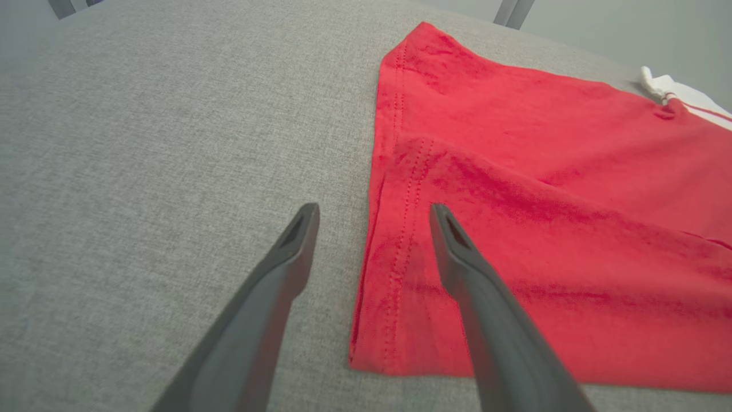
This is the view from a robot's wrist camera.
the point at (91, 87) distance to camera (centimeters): 16.3
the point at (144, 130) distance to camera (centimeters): 14.9
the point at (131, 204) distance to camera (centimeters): 12.6
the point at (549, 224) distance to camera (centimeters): 14.6
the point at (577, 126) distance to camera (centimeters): 20.3
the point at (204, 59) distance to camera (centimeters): 19.1
